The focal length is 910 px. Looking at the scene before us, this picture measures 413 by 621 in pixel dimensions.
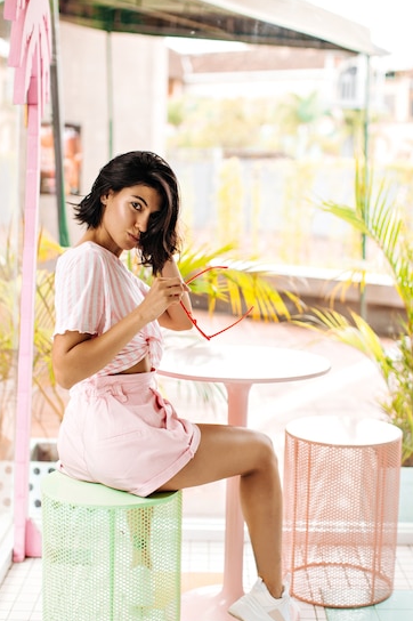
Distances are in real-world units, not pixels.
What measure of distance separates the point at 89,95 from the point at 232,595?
174 centimetres

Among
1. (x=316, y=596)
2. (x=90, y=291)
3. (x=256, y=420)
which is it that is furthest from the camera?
(x=256, y=420)

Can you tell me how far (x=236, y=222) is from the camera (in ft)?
10.6

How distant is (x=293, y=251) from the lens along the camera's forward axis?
3.27 metres

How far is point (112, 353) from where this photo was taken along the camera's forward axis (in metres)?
2.09

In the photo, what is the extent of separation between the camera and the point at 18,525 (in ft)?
9.84

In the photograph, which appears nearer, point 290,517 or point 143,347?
point 143,347

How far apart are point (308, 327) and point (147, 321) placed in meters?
1.38

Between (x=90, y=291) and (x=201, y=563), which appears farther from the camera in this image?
(x=201, y=563)

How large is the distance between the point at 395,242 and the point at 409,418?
2.11 feet

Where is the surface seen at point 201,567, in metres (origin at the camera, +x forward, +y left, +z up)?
(3.05, 0.02, -0.87)

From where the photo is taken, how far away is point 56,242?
3243 millimetres

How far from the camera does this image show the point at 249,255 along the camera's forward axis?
10.7 feet

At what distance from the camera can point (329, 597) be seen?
2.85 meters

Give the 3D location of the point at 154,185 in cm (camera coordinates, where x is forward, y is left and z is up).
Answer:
(221, 13, 30)

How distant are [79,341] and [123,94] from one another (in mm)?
1347

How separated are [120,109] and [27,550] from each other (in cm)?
155

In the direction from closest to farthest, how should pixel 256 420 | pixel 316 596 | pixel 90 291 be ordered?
pixel 90 291, pixel 316 596, pixel 256 420

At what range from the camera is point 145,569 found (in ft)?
7.62

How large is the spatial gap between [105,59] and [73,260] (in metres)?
1.24

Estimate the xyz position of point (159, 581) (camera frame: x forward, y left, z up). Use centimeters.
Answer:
(231, 12, -69)

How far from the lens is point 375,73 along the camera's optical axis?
126 inches
